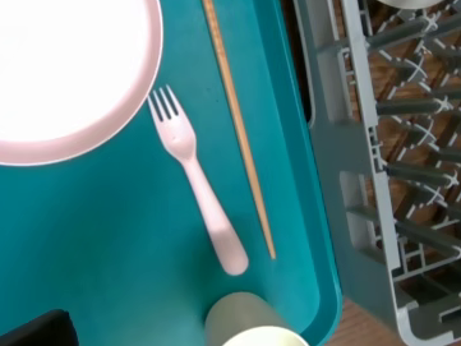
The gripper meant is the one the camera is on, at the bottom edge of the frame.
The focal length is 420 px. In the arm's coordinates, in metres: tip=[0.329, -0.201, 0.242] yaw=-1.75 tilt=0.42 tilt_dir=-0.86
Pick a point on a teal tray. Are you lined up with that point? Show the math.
Teal tray: at (56, 249)
Going straight down, the gripper lands at: (190, 189)
Gap right in the picture ≈ -0.099 m
Gap up in the picture ≈ -0.043 m
Picture right, in the arm's axes = (cos(yaw), sin(yaw)) = (cos(-1.75), sin(-1.75)) = (-0.178, -0.984)
Picture up, in the arm's axes = (-sin(yaw), cos(yaw)) = (0.984, -0.178)
Move = gap right × picture right + gap up × picture up = -0.099 × (-0.178, -0.984) + (-0.043) × (0.984, -0.178) = (-0.025, 0.105) m
New position = tip + move = (0.329, -0.201) + (-0.025, 0.105) = (0.304, -0.096) m
Length of the move = √((-0.025)² + 0.105²) = 0.108 m
Lined up (within 0.02 m)? 0.108 ≥ 0.02, so no
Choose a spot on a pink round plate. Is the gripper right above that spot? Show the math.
Pink round plate: at (5, 59)
Going straight down, the gripper lands at: (190, 189)
Gap right in the picture ≈ -0.121 m
Gap up in the picture ≈ 0.092 m
Picture right, in the arm's axes = (cos(yaw), sin(yaw)) = (cos(-1.75), sin(-1.75)) = (-0.178, -0.984)
Picture up, in the arm's axes = (-sin(yaw), cos(yaw)) = (0.984, -0.178)
Move = gap right × picture right + gap up × picture up = -0.121 × (-0.178, -0.984) + 0.092 × (0.984, -0.178) = (0.112, 0.103) m
New position = tip + move = (0.329, -0.201) + (0.112, 0.103) = (0.441, -0.098) m
Length of the move = √(0.112² + 0.103²) = 0.152 m
Lined up (within 0.02 m)? 0.152 ≥ 0.02, so no
